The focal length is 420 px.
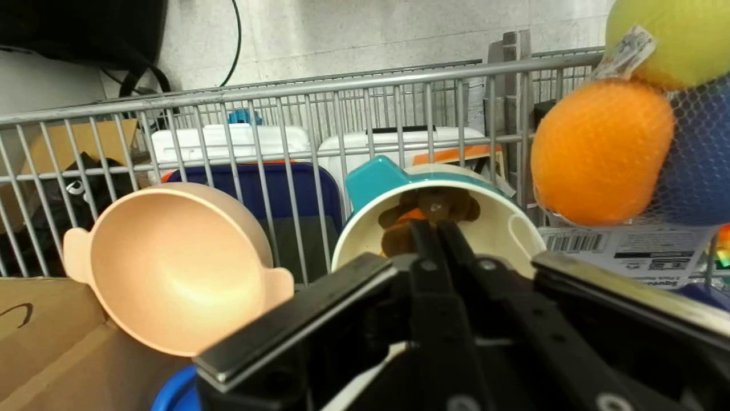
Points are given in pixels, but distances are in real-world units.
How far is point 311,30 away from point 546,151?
0.823 meters

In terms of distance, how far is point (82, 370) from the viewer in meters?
0.254

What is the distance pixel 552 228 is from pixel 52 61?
1.010m

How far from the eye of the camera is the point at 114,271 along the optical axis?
0.928ft

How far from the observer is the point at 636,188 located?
0.217 meters

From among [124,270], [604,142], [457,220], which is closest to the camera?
[604,142]

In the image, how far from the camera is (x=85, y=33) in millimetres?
746

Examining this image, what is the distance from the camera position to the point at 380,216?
0.855 ft

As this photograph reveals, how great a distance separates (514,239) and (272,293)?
0.149 m

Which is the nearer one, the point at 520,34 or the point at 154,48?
the point at 520,34

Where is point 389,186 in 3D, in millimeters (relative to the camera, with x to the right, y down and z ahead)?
(14, -11, 226)

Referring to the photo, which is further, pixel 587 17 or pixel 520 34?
pixel 587 17

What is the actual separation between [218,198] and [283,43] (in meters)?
0.784

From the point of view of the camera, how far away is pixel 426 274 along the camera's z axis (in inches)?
4.64

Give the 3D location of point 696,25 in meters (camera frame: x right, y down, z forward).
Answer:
(0.148, -0.080, 0.186)

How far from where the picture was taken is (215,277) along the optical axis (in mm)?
299

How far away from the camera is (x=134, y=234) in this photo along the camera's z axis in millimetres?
285
